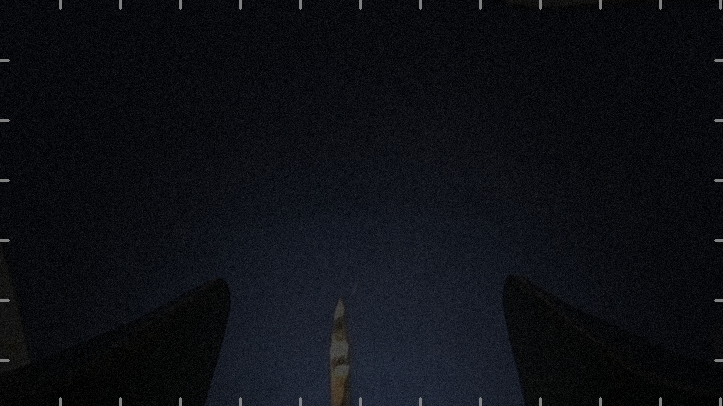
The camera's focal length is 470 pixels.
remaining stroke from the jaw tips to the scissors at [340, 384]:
23 millimeters.
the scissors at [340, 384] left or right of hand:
Left.
